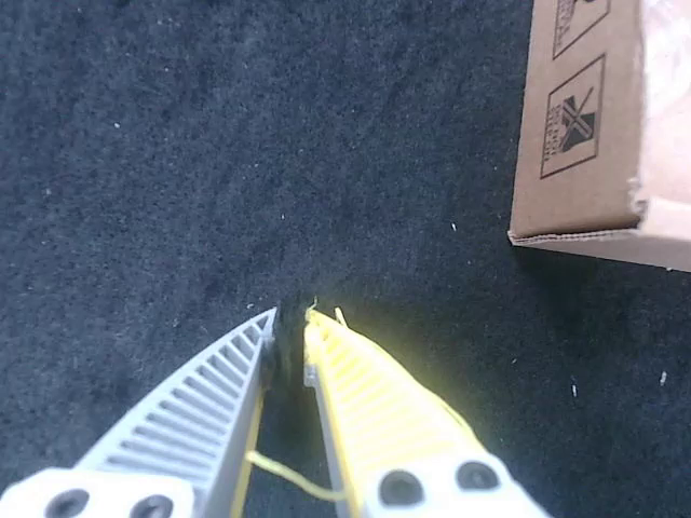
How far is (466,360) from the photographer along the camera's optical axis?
140 mm

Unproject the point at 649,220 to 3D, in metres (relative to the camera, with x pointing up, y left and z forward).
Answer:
(0.006, -0.057, 0.089)

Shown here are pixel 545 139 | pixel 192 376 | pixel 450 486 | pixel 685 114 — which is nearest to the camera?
pixel 450 486

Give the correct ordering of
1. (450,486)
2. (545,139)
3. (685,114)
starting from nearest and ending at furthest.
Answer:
(450,486) < (545,139) < (685,114)

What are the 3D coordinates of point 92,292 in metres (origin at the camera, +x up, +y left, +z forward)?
(-0.010, 0.064, 0.131)

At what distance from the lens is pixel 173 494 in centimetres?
7.0

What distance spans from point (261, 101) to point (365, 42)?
0.115 feet

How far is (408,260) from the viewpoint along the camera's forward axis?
140mm

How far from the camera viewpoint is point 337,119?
14.1cm

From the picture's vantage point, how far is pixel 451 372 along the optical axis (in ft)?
0.46

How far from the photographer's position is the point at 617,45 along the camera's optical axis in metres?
0.10

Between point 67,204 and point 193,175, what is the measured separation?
0.03 metres

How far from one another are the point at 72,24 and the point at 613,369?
18.1 cm

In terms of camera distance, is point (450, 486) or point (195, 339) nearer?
point (450, 486)

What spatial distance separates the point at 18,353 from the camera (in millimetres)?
129

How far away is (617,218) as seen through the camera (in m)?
0.10

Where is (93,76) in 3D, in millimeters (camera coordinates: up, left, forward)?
(49, 65, 135)

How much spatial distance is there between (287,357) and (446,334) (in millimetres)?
45

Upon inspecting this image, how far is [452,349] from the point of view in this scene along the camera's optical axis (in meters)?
0.14

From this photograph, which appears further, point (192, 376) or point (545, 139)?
point (545, 139)

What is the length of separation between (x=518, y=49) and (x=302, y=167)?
7.4 cm

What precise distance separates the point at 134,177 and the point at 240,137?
0.03 metres
